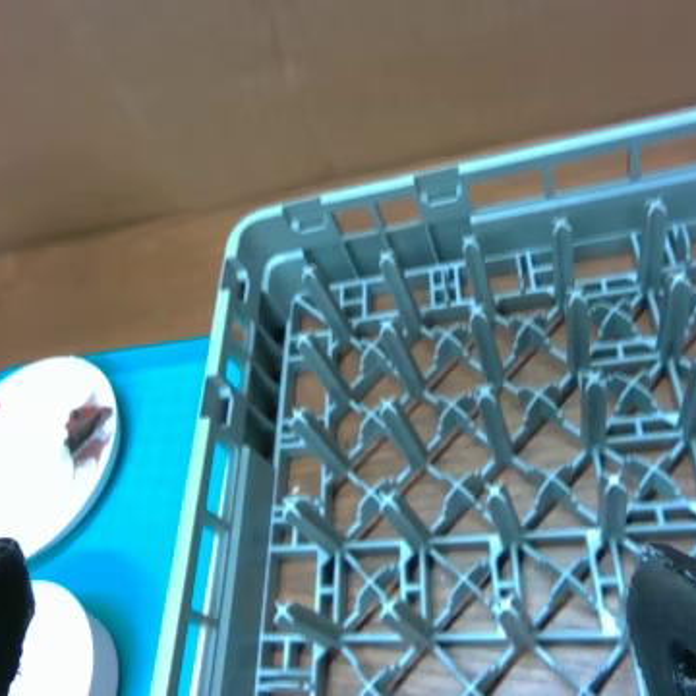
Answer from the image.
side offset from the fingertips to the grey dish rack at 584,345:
153 millimeters to the right.
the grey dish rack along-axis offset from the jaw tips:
272 millimeters.
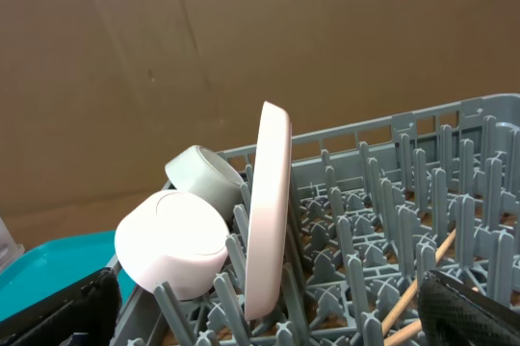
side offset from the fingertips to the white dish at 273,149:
3 millimeters to the right.
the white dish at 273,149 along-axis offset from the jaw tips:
121 millimeters.
